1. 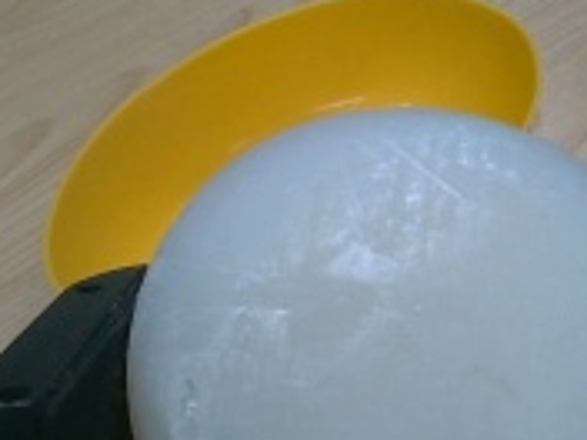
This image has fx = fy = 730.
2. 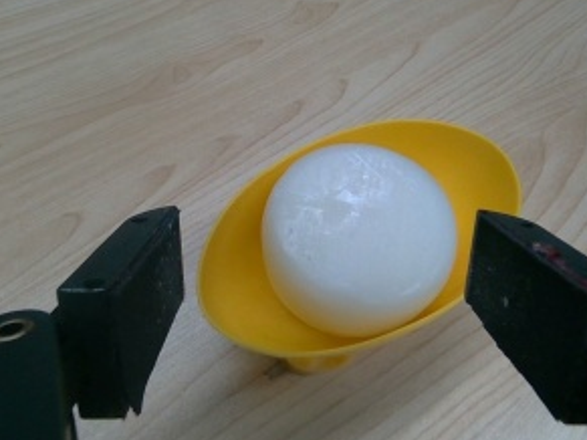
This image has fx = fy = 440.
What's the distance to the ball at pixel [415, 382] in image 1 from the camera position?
approximately 72 mm
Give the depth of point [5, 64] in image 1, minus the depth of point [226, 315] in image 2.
126 mm
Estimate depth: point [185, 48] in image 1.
approximately 267 mm
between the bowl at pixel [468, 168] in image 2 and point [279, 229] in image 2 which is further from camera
the bowl at pixel [468, 168] in image 2
